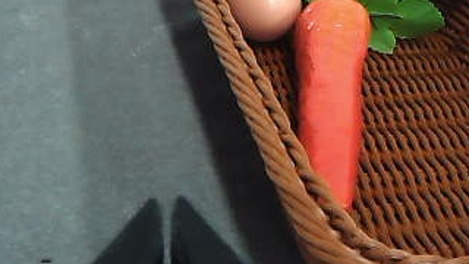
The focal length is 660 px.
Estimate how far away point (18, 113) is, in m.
0.341
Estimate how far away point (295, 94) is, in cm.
34.8
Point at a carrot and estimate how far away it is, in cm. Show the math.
Position in the image: (334, 27)
Opposite edges: (300, 97), (361, 102)
Apparent size = √((361 - 300)² + (102 - 97)²) = 61 px
Physical size ≈ 2.8 cm
Depth = focal length × physical size / apparent size = 660 × 2.8 / 61 = 30.3 cm
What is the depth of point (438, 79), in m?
0.372
